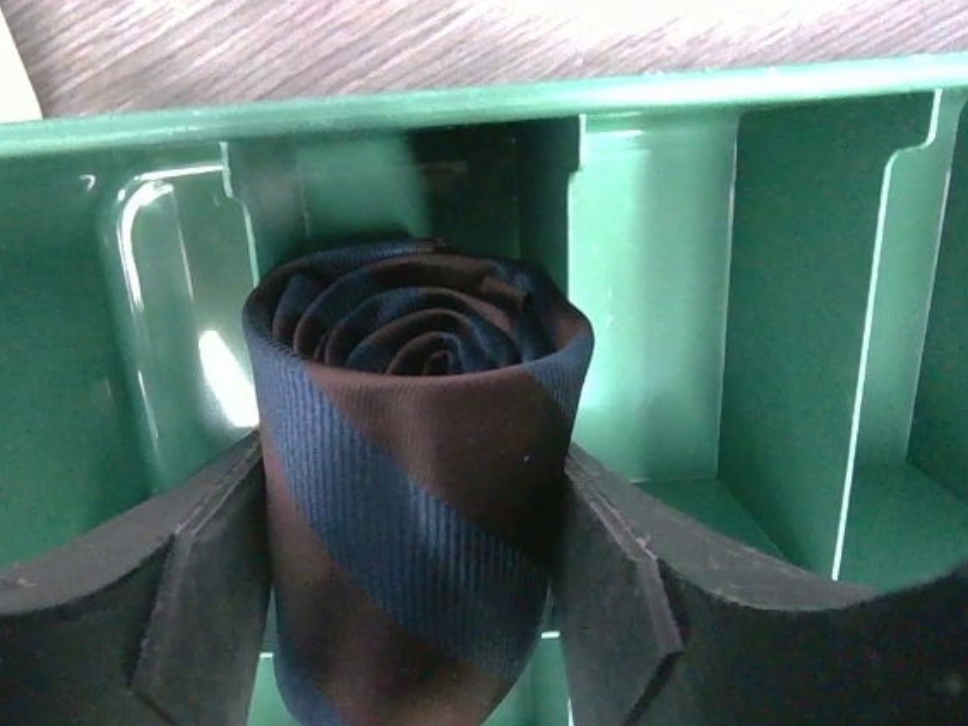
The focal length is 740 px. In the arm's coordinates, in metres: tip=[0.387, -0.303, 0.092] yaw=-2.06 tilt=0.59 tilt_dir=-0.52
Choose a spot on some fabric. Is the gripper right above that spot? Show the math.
Fabric: pixel (418, 343)
Where the gripper would land: (405, 445)
Gap right in the image ≈ 0.002 m
Gap up in the image ≈ 0.027 m
Image right, in the arm's axes = (cos(yaw), sin(yaw)) = (cos(-2.06), sin(-2.06)) = (-0.470, -0.883)
Image up, in the arm's axes = (-sin(yaw), cos(yaw)) = (0.883, -0.470)
Move = gap right * image right + gap up * image up = 0.002 * (-0.470, -0.883) + 0.027 * (0.883, -0.470) = (0.023, -0.014) m
New position = tip + move = (0.387, -0.303) + (0.023, -0.014) = (0.410, -0.317) m
Length of the move = sqrt(0.023^2 + (-0.014)^2) = 0.027 m
Lined up (within 0.02 m)? 0.027 >= 0.02, so no
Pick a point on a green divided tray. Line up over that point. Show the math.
Green divided tray: pixel (836, 237)
Where the gripper would land: (405, 445)
Gap right in the image ≈ 0.093 m
Gap up in the image ≈ 0.040 m
Image right, in the arm's axes = (cos(yaw), sin(yaw)) = (cos(-2.06), sin(-2.06)) = (-0.470, -0.883)
Image up, in the arm's axes = (-sin(yaw), cos(yaw)) = (0.883, -0.470)
Move = gap right * image right + gap up * image up = 0.093 * (-0.470, -0.883) + 0.040 * (0.883, -0.470) = (-0.008, -0.101) m
New position = tip + move = (0.387, -0.303) + (-0.008, -0.101) = (0.379, -0.404) m
Length of the move = sqrt((-0.008)^2 + (-0.101)^2) = 0.101 m
Lined up to begin with (within 0.02 m)? 0.101 >= 0.02, so no
